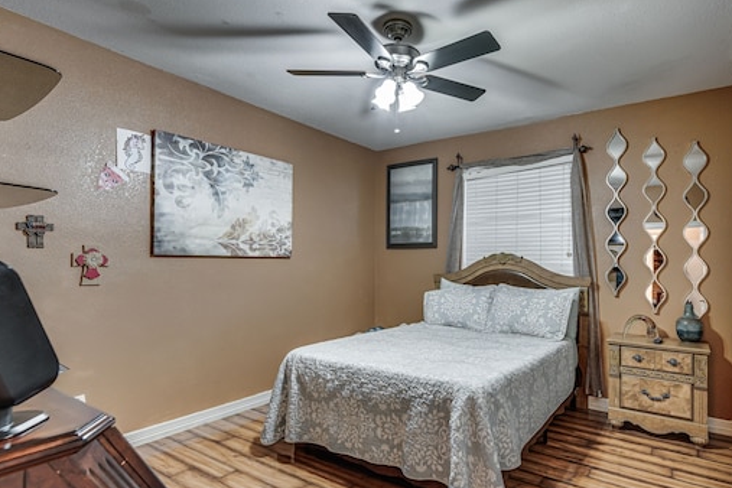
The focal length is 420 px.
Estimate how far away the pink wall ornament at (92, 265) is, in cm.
270.1
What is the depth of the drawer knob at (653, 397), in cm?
312.2
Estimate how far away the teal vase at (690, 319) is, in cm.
320.3
